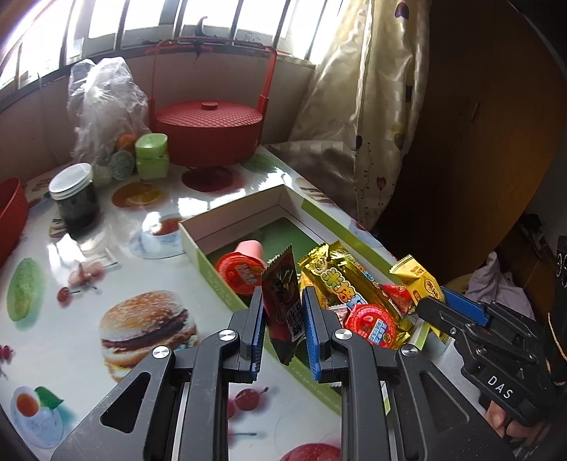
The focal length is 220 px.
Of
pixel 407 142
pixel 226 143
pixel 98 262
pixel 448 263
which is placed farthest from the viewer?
pixel 448 263

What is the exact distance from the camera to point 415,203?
0.769 metres

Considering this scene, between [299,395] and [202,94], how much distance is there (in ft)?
1.916

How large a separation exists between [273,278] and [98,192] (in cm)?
32.2

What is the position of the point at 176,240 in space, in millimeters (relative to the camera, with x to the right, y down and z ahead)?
(-116, 2, 221)

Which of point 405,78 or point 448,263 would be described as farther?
point 448,263

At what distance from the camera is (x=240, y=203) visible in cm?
24.3

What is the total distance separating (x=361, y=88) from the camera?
1.512ft

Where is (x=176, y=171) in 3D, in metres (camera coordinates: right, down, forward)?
(-0.172, -0.109, 0.314)

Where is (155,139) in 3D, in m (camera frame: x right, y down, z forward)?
(-0.185, -0.144, 0.255)

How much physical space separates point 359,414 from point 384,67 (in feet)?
2.339

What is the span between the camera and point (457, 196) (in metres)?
0.628

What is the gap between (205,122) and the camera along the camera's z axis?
0.297 m

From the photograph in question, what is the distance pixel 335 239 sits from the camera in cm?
25.7

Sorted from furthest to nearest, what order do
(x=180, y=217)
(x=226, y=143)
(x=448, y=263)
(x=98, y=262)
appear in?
(x=448, y=263) > (x=226, y=143) > (x=180, y=217) > (x=98, y=262)

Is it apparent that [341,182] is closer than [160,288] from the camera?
No

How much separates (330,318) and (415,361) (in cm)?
4.3

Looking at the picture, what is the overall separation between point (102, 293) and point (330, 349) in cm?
20.8

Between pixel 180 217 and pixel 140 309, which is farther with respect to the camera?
pixel 180 217

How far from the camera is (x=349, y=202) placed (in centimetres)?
59.1

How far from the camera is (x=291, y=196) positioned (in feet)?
0.913

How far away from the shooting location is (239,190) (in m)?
0.310

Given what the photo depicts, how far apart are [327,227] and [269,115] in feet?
1.623
